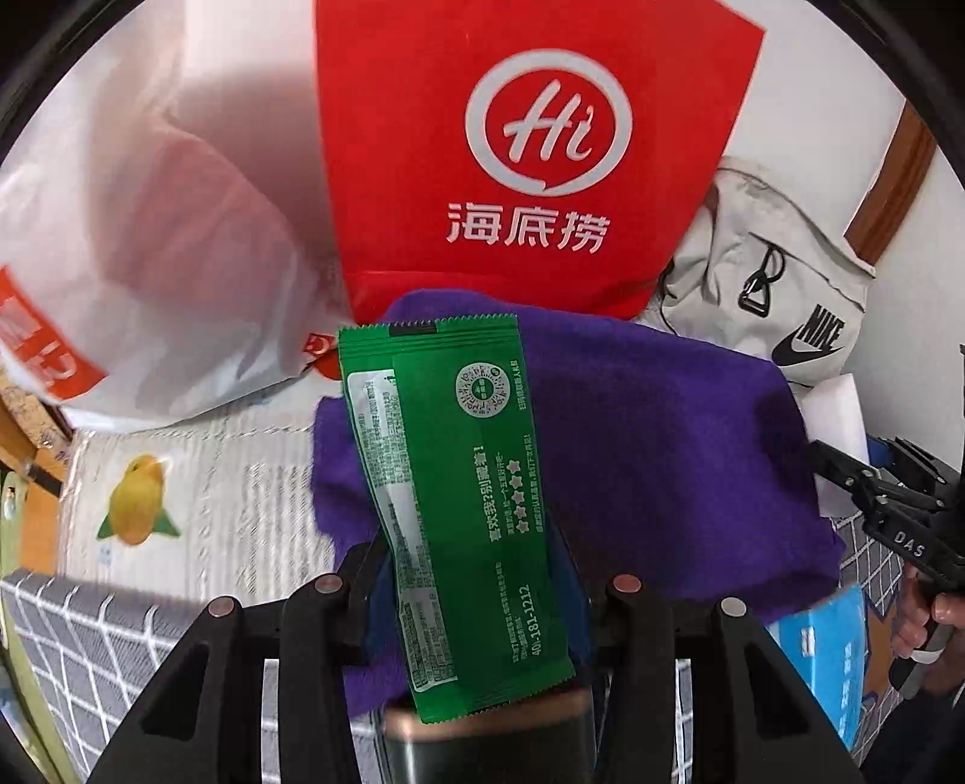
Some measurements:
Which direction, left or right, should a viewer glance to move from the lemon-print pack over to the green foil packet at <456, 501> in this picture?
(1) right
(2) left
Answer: 1
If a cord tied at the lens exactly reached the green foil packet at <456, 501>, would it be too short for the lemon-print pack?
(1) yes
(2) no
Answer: 1
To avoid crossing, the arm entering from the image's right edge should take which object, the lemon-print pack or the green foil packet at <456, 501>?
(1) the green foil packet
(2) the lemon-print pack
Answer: 1
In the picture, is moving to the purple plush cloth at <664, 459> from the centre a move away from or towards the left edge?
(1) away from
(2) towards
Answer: 1
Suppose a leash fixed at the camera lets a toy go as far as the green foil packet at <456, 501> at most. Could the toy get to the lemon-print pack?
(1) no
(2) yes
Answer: 1
